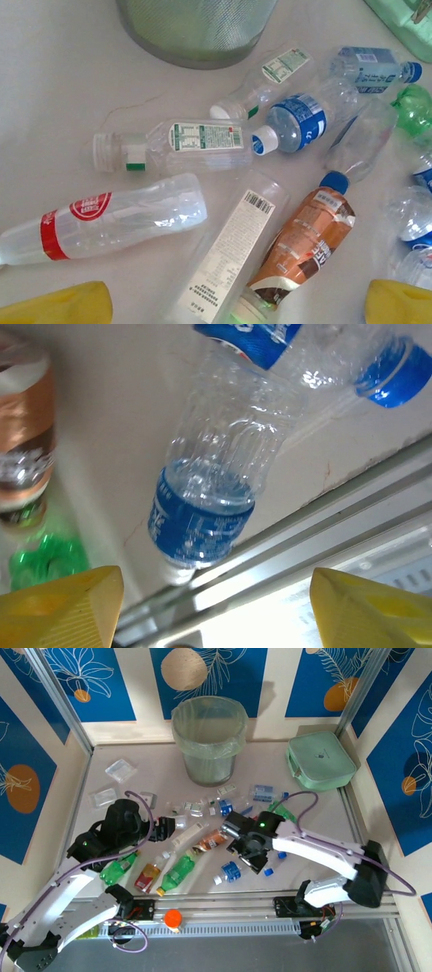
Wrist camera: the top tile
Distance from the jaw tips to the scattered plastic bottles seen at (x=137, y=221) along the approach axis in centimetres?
16.3
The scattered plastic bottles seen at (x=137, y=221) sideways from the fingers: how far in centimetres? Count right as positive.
-8.7
